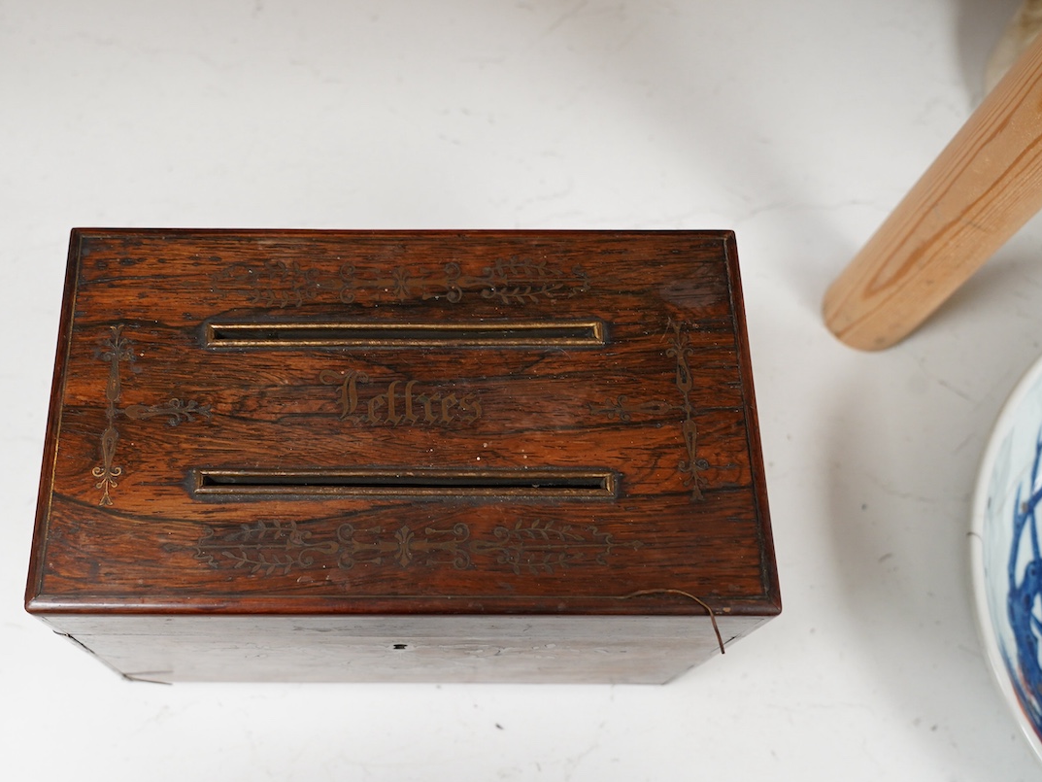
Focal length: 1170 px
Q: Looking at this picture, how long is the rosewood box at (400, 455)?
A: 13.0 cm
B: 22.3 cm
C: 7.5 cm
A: B: 22.3 cm
